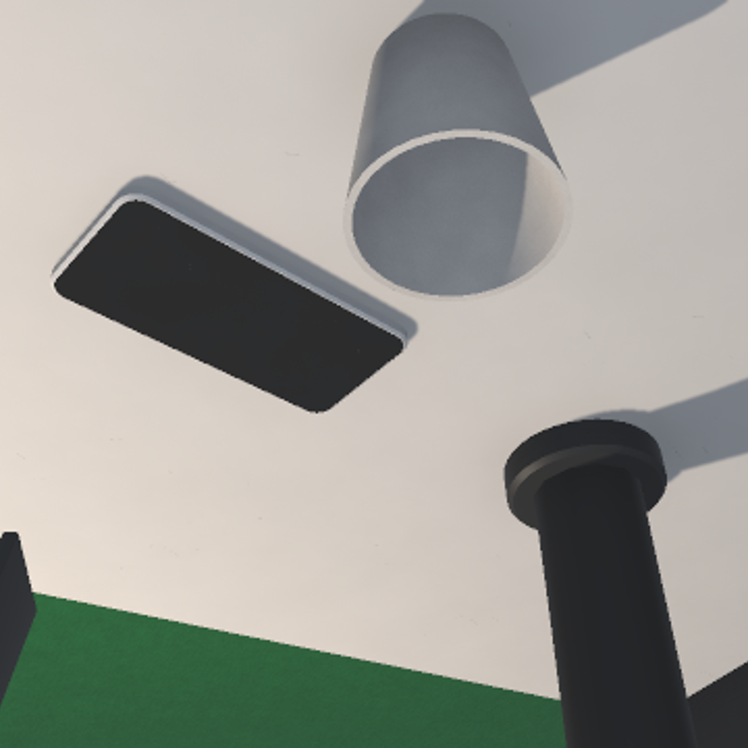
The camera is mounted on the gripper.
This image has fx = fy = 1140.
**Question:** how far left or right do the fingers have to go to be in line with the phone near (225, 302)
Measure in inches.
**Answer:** Estimate: 3.5 in left.

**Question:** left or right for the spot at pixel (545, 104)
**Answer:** I'm going with right.

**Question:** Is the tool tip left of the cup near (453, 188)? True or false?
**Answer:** True.

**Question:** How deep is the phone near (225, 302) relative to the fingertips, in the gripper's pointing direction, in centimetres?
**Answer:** Roughly 35.1 cm ahead of the tips.

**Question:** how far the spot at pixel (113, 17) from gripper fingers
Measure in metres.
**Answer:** roughly 0.337 m

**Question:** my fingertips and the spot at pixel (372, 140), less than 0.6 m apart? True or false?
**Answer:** True.

